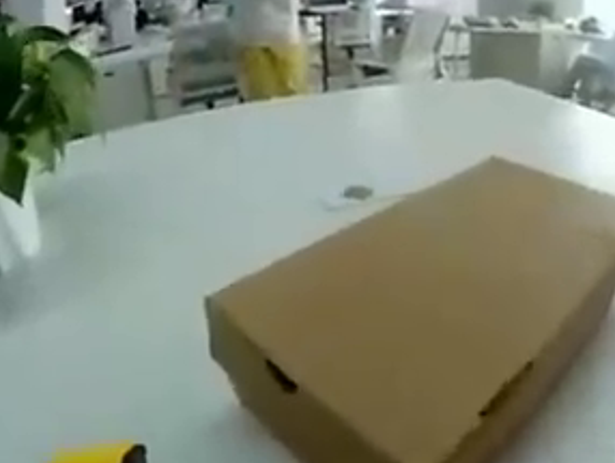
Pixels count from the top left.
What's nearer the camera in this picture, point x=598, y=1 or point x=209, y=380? Point x=209, y=380 is closer to the camera.
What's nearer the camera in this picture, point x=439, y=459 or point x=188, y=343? Point x=439, y=459 is closer to the camera.
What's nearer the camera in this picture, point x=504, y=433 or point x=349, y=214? Point x=504, y=433 is closer to the camera.
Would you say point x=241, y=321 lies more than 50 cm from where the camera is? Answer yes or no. no
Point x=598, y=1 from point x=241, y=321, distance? It comes to 567.1 cm.
